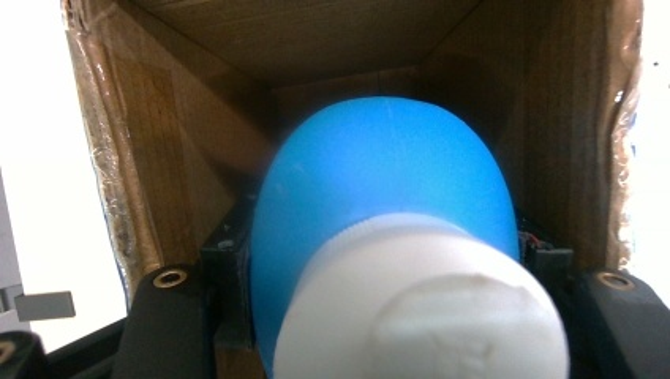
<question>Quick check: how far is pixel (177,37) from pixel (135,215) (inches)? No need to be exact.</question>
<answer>2 in.</answer>
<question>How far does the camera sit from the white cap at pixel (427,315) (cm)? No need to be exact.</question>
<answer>5 cm.</answer>
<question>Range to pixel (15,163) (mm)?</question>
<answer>257 mm.</answer>
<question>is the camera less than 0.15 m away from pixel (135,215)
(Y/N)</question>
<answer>Y.</answer>
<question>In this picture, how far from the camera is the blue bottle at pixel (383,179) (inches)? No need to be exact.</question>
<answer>3 in.</answer>
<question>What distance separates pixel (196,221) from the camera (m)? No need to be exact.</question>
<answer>0.09 m.</answer>
